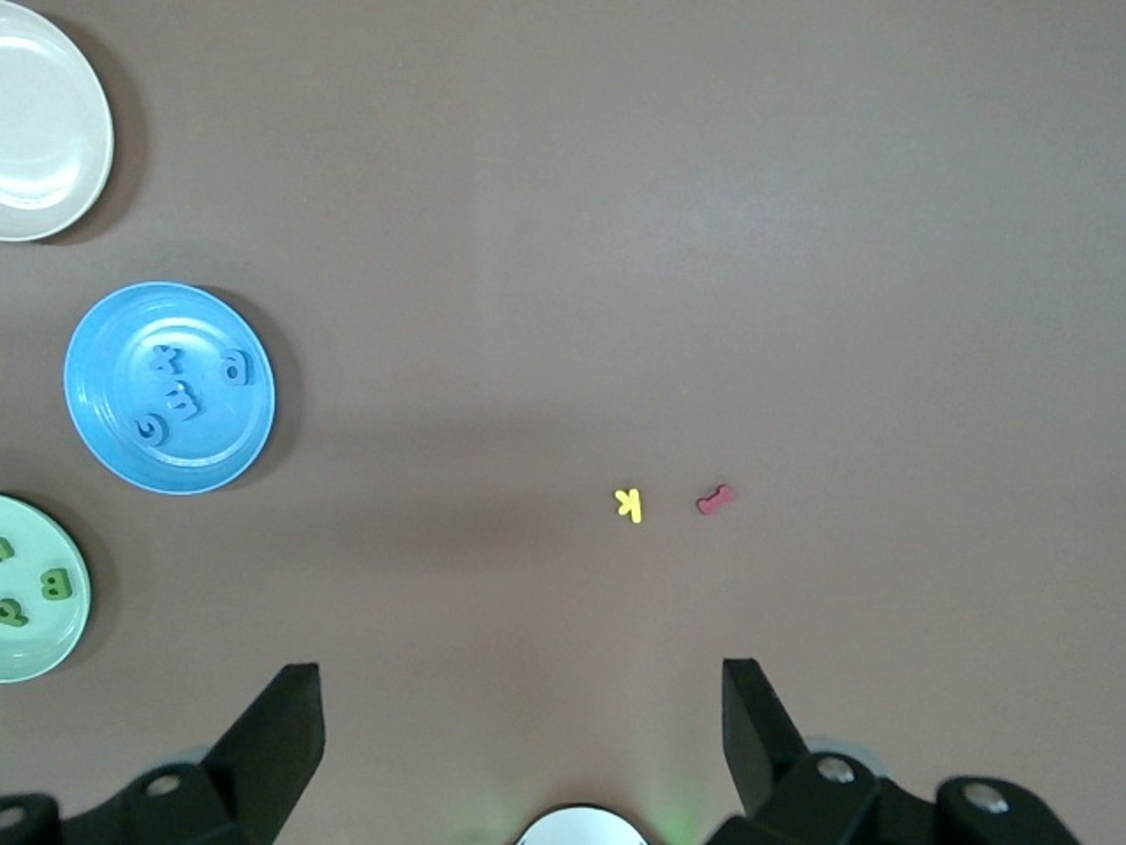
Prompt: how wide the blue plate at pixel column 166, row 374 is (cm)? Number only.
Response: 19.7

